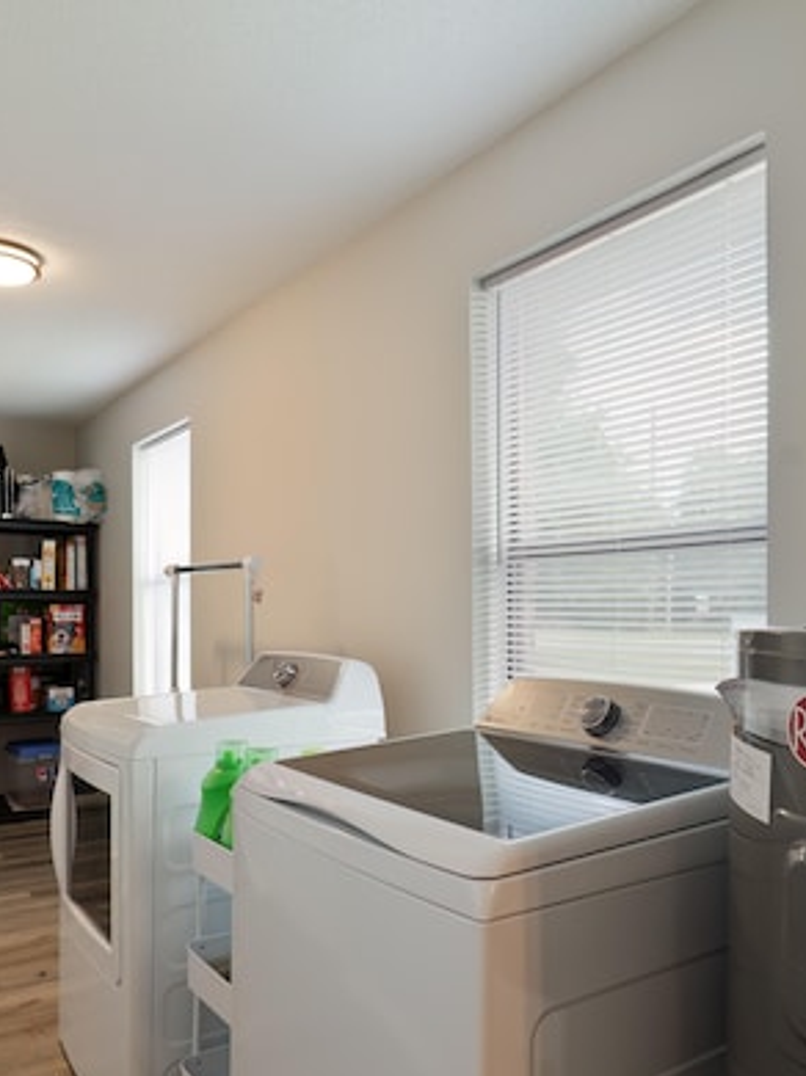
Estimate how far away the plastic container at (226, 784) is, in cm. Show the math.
Edges: (249, 746), (207, 839)
True size ≈ 22.7 cm
Apparent size = √((249 - 207)² + (839 - 746)²) = 102 px
Focal length ≈ 870 px
Depth = focal length × true size / apparent size = 870 × 22.7 / 102 = 193.6 cm
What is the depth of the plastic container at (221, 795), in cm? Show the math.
Edges: (230, 744), (209, 840)
True size ≈ 20.1 cm
Apparent size = √((230 - 209)² + (840 - 744)²) = 98 px
Depth = focal length × true size / apparent size = 870 × 20.1 / 98 = 178.4 cm
